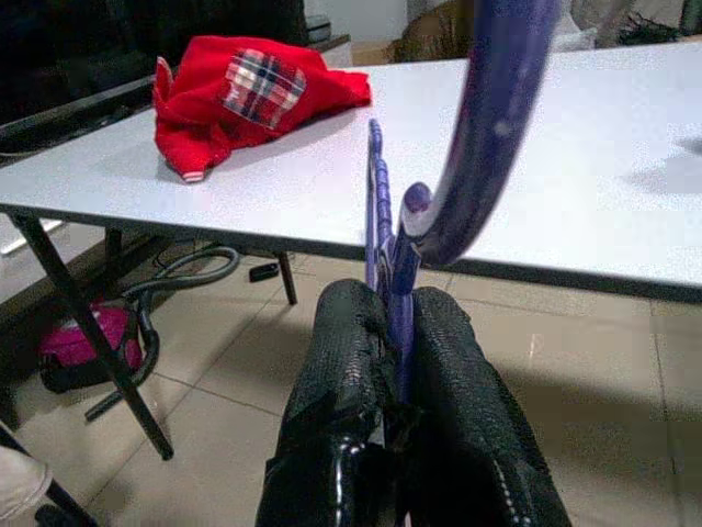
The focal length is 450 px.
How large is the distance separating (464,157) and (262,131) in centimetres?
54.0

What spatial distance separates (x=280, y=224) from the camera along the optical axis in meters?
0.40

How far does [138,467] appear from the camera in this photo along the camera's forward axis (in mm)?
1000

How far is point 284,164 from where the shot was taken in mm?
497

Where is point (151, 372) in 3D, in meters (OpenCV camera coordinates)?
(-0.549, 0.296, 1.206)

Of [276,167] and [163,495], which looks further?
[163,495]

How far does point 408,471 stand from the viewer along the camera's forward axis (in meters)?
0.06

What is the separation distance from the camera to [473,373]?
0.07m

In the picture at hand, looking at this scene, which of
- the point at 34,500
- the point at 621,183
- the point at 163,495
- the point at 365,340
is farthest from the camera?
the point at 163,495

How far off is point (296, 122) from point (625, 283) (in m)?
0.44

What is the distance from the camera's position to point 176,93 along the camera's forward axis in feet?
1.71

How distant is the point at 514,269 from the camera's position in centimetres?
28.7

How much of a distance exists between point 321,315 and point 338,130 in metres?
0.51

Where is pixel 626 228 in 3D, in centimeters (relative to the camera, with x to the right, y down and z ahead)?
(18.9, -2.4, 30.6)

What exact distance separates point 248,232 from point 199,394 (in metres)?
0.87

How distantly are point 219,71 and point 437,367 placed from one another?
0.53 metres

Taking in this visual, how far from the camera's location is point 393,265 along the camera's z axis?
8.1 centimetres

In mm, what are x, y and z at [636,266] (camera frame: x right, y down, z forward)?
(174, 1, 272)

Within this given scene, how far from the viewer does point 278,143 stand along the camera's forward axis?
556mm

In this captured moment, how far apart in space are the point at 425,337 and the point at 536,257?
0.25 meters

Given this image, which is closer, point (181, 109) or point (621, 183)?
point (621, 183)

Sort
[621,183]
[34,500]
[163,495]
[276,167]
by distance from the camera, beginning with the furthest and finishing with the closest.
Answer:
1. [163,495]
2. [34,500]
3. [276,167]
4. [621,183]

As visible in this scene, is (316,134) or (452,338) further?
(316,134)
